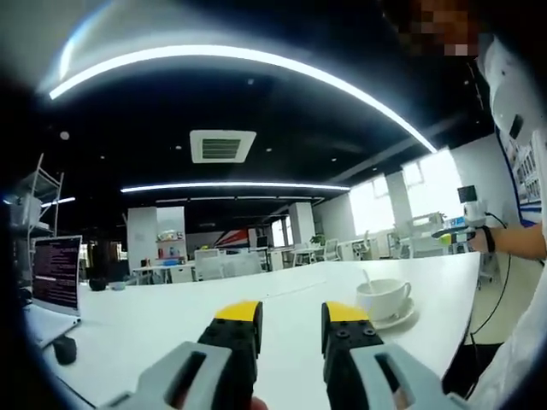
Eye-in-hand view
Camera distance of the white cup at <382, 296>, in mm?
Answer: approx. 264 mm
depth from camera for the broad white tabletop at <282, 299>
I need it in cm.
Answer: approx. 56.6 cm
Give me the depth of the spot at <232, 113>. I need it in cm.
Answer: approx. 209.5 cm
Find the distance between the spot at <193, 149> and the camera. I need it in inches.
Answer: approx. 95.4 in
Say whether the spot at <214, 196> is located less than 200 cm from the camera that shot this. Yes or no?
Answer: no
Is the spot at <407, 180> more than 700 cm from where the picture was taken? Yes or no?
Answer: no
